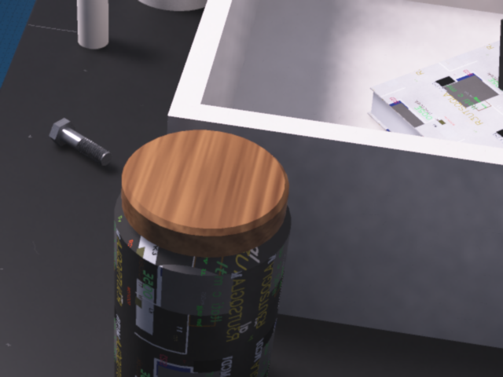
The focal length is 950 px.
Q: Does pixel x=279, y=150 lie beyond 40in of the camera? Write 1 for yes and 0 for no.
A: 0
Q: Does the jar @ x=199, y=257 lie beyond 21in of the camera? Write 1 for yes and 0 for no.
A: 0
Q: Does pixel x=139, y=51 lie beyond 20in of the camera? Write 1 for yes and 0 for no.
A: 1
